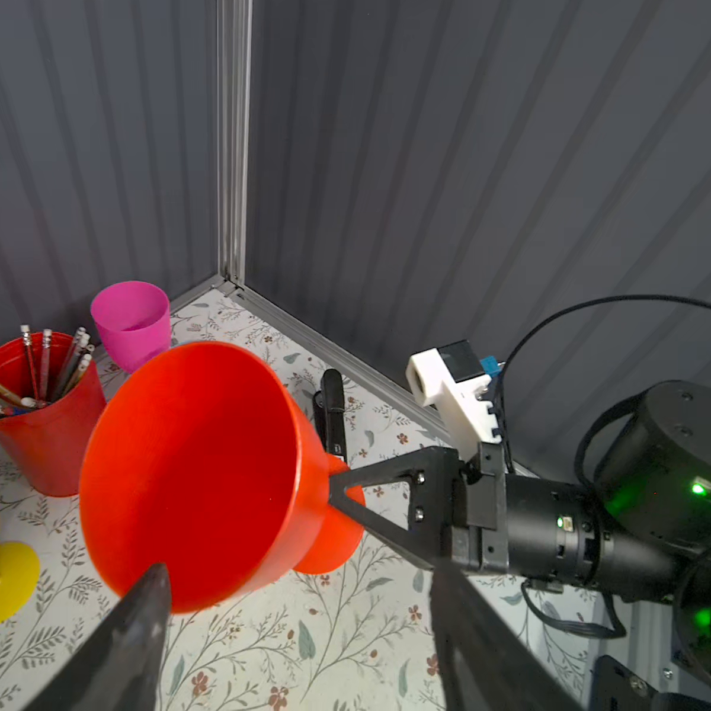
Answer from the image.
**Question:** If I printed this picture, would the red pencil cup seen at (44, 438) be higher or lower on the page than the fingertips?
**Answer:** higher

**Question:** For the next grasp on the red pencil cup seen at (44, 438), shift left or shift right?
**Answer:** left

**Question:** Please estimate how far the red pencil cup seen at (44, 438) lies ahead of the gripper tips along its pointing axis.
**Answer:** ~0.258 metres

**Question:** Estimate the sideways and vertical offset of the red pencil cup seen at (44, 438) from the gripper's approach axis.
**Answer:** left by 0.247 metres, then down by 0.155 metres

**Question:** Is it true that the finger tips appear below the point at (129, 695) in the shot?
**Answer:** no

